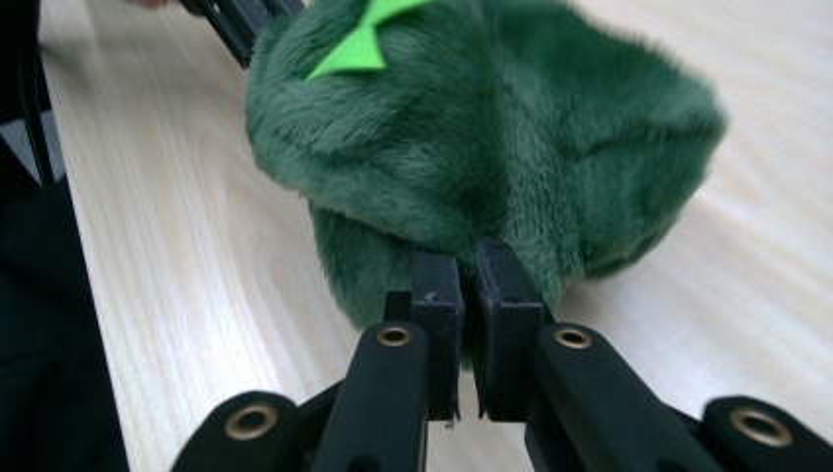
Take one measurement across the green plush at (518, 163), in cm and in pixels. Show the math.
Real span: about 10.1 cm
Opposite edges: (258, 163), (706, 163)
Span in pixels = 706 - 258 = 448 px
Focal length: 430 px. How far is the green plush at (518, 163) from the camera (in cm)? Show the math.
Distance from the camera = focal length * real span / span in pixels = 430 * 10.1 / 448 = 9.7 cm
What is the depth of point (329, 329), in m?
0.157
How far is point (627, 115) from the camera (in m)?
0.095
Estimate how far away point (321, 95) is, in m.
0.091
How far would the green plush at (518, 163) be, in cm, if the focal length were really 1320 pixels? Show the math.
Distance from the camera = focal length * real span / span in pixels = 1320 * 10.1 / 448 = 29.8 cm
